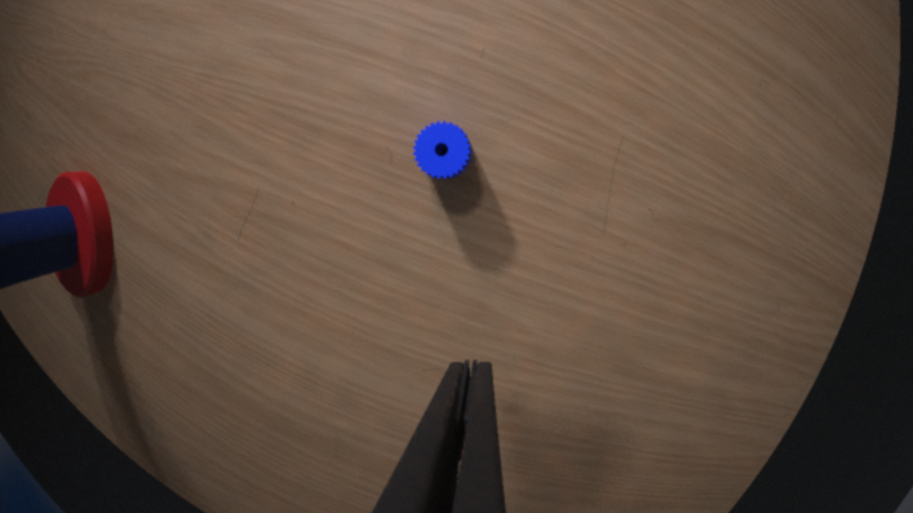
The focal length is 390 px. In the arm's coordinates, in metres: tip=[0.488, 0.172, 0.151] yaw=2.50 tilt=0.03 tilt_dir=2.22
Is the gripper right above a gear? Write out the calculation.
Gear: at (453, 155)
Going straight down, the gripper lands at: (477, 303)
Error right in the image ≈ -0.007 m
Error up in the image ≈ 0.068 m
Image right, in the arm's axes = (cos(yaw), sin(yaw)) = (cos(2.50), sin(2.50)) = (-0.801, 0.598)
Image up, in the arm's axes = (-sin(yaw), cos(yaw)) = (-0.598, -0.801)
Move = error right × image right + error up × image up = -0.007 × (-0.801, 0.598) + 0.068 × (-0.598, -0.801) = (-0.035, -0.059) m
New position = tip + move = (0.488, 0.172) + (-0.035, -0.059) = (0.453, 0.113) m
Length of the move = √((-0.035)² + (-0.059)²) = 0.069 m
Lined up (within 0.02 m)? 0.069 ≥ 0.02, so no
